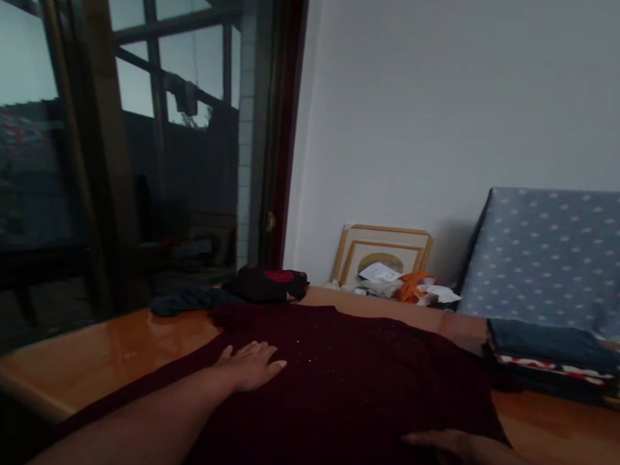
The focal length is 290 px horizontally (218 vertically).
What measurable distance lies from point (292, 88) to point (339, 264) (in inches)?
45.33

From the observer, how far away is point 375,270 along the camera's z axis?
1570 millimetres

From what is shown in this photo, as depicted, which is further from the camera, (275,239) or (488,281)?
(275,239)

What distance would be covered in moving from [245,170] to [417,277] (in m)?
1.17

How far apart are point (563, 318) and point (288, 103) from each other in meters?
1.74

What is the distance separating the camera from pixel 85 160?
0.79 m

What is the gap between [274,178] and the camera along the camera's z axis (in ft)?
5.08

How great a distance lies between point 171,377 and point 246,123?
1.58 meters

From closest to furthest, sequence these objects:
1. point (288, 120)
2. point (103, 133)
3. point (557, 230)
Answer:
1. point (103, 133)
2. point (557, 230)
3. point (288, 120)

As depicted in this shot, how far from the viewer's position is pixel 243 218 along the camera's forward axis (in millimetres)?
1688

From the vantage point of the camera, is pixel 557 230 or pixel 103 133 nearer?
pixel 103 133

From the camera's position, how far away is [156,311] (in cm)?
67.4

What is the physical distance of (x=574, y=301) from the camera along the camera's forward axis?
1204 mm

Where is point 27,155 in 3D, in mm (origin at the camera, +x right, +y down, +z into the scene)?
(-1687, -594, 1808)

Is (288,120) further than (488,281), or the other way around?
(288,120)

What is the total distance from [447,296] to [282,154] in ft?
3.91

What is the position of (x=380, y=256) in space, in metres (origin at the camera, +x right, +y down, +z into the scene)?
(0.393, 0.184, 1.644)

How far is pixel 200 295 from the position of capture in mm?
768

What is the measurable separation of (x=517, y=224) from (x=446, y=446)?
1232mm

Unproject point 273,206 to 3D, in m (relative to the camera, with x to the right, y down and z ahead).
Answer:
(-0.197, -0.169, 1.579)

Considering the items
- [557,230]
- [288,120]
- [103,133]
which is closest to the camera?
[103,133]

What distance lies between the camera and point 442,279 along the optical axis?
1.46 metres

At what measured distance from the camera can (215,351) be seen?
1.628 ft
